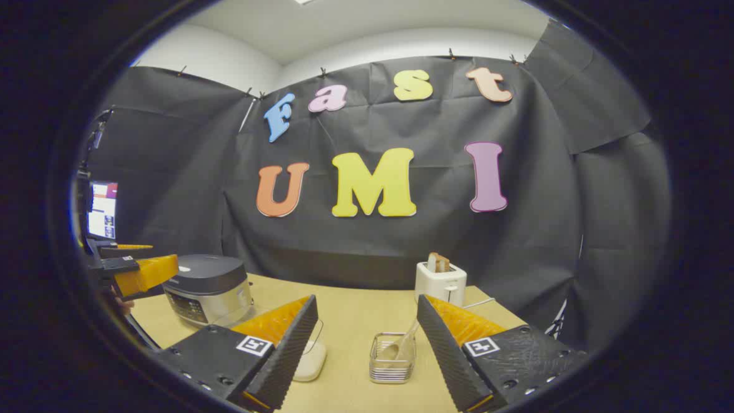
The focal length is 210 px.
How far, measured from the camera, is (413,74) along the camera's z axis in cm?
85.5

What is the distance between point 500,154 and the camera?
2.180 ft

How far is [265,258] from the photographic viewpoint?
96.3cm

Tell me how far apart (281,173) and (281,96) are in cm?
70.4

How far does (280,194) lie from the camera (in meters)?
0.992

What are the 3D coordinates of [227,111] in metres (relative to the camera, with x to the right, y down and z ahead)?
(-0.988, -0.808, 1.069)

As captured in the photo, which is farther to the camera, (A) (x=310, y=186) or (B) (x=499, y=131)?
(A) (x=310, y=186)

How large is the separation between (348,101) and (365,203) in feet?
2.080

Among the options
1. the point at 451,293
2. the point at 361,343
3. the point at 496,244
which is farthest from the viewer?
the point at 496,244

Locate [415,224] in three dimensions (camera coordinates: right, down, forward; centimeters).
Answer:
(18.2, 7.3, 75.7)

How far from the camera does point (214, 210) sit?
1.036 meters

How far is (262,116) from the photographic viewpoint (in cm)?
116.9

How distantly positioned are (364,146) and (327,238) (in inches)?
18.98

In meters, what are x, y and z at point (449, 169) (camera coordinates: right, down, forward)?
(0.316, -0.168, 0.738)

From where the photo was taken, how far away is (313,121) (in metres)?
1.014

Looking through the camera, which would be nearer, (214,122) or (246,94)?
(214,122)

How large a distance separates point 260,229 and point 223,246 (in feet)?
1.325

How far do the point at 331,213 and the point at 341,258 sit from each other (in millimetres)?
224

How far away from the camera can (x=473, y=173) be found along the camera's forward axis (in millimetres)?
699

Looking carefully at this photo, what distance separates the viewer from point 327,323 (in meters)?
0.497

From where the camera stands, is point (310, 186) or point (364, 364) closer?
point (364, 364)

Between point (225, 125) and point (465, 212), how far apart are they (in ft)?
5.088

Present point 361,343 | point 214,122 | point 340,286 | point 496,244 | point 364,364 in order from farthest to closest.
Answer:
point 214,122
point 340,286
point 496,244
point 361,343
point 364,364
